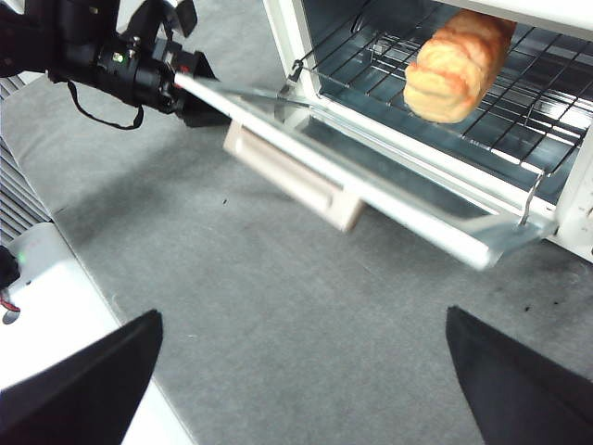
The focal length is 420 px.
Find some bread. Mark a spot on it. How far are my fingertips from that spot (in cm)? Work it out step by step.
Where the fingertips would meet: pixel (307, 321), depth ≈ 12.3 cm
Bread: pixel (453, 66), depth ≈ 30.4 cm
Ahead = object depth - fingertip depth = 30.4 - 12.3 = 18.1 cm
Right of the fingertips ≈ 10.7 cm
Down from the fingertips ≈ -14.2 cm
Straight-line distance = √(ahead² + right² + down²) = √(18.1² + 10.7² + (-14.2)²) = 25.4 cm
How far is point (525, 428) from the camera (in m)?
0.085
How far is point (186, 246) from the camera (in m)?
0.443
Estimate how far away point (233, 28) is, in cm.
68.4
